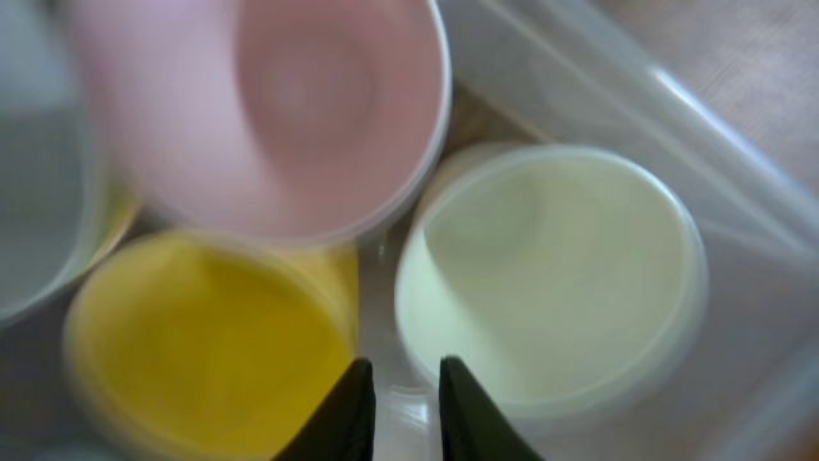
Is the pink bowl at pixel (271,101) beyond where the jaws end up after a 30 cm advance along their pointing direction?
no
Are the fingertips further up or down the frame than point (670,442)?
up
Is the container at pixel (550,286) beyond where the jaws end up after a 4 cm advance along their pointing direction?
yes
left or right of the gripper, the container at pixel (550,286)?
right
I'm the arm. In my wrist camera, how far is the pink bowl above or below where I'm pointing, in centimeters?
4.5 up
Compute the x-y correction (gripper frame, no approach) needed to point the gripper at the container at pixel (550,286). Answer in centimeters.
6.2 right; 3.0 down
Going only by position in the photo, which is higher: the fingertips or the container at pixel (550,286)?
the container at pixel (550,286)
